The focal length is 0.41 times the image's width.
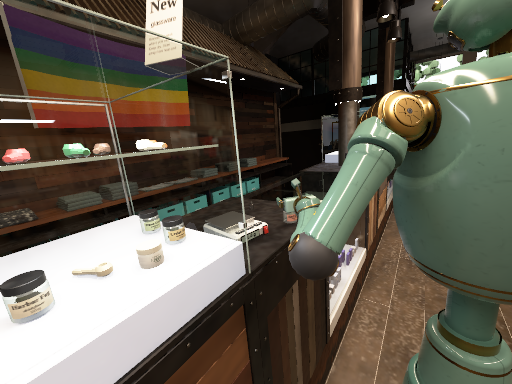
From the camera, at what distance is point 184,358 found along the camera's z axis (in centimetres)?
48.2

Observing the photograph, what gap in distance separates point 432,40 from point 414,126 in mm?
9262

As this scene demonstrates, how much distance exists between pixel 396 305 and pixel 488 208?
1952mm

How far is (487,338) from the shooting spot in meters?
0.559

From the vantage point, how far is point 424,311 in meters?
1.826

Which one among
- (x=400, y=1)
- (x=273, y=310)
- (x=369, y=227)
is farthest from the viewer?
(x=400, y=1)

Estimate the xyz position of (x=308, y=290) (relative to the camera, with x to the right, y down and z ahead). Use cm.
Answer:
(24.2, 45.3, 104.7)

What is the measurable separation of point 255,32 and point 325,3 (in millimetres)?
997

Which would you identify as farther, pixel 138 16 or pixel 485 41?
pixel 138 16

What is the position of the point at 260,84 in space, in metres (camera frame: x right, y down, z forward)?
(0.075, -1.780, 3.765)

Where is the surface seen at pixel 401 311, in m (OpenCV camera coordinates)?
(1.181, 0.970, 1.846)

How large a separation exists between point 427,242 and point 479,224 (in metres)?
0.110

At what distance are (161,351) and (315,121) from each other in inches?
283.44

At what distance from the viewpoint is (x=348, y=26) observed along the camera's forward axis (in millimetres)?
2104

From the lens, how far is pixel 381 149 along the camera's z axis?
1.350 ft

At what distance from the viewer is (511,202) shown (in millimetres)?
365

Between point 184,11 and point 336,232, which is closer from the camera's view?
point 336,232

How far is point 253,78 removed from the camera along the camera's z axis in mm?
3348

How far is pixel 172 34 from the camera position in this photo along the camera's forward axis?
20.54 inches

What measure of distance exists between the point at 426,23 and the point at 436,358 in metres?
7.770

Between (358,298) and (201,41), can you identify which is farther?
(201,41)

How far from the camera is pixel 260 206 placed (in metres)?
1.285

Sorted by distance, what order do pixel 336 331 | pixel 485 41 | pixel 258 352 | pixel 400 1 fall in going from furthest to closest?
pixel 400 1, pixel 336 331, pixel 258 352, pixel 485 41
